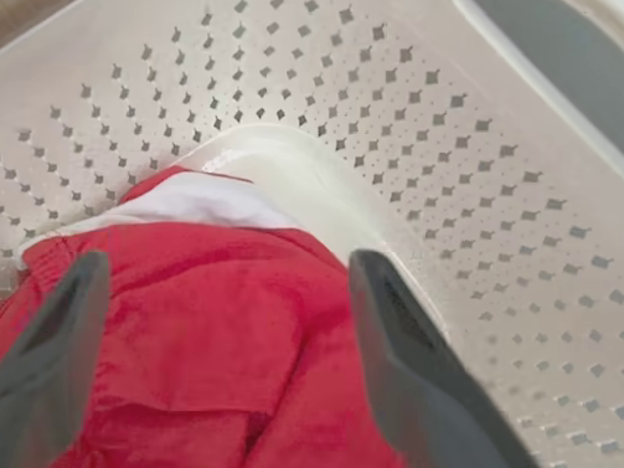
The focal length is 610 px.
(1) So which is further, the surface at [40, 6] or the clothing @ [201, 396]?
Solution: My answer is the clothing @ [201, 396].
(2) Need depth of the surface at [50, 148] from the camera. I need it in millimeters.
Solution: Looks like 202 millimeters.
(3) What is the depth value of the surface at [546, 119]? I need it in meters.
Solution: The surface at [546, 119] sits about 0.208 meters away.
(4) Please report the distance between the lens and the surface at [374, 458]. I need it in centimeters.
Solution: 23.3 centimeters, roughly.
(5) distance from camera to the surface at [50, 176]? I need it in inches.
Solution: 8.4 inches.
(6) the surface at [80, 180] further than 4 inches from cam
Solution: yes
